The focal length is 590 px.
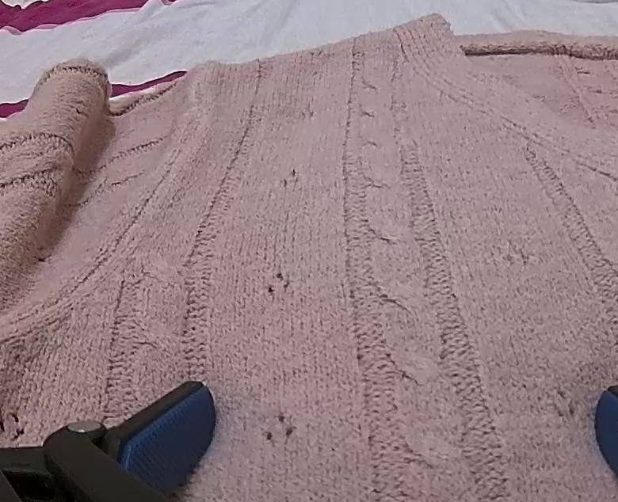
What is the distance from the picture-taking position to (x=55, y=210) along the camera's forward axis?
202 millimetres

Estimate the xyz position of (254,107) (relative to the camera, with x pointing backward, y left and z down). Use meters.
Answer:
(-0.254, 0.025, -0.062)

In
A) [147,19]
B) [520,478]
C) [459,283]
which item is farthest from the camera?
[147,19]

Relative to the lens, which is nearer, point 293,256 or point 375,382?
point 375,382

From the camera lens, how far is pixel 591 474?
0.107 m

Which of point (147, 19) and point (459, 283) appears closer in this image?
point (459, 283)

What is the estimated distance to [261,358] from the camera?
147mm

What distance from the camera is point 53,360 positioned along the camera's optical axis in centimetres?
15.2

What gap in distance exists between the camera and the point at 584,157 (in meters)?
0.192

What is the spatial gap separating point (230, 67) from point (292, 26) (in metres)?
0.098

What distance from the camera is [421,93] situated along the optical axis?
0.245m

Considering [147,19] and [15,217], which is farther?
[147,19]

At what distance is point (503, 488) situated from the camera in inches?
4.27

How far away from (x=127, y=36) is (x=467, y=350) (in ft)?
1.092

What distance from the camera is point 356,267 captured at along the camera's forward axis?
16.5 cm

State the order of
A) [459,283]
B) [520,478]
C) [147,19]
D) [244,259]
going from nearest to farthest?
[520,478]
[459,283]
[244,259]
[147,19]

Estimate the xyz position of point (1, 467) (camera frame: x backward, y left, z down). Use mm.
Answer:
(-86, 53, 36)

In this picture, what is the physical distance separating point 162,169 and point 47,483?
154 mm

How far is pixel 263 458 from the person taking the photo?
4.88 inches

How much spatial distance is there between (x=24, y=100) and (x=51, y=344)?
23.2 centimetres

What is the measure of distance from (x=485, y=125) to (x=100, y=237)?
0.149 meters

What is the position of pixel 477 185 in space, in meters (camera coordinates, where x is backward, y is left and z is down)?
(-0.189, -0.055, -0.022)

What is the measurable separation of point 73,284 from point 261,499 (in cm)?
9.7
